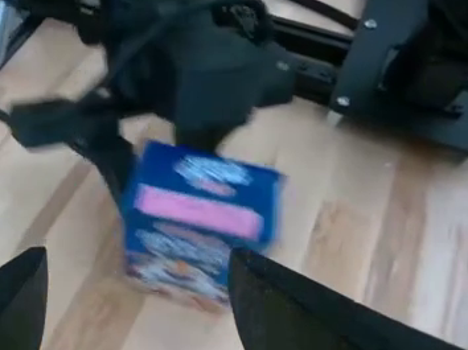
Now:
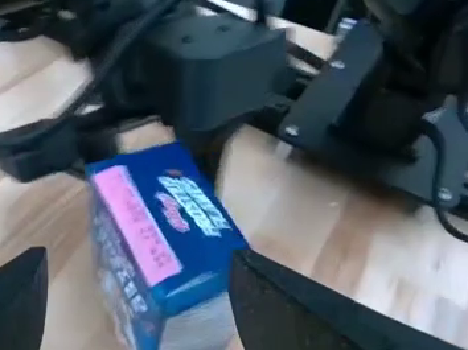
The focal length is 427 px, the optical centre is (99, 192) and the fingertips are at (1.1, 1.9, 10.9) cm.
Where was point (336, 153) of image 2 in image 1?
[384, 118]
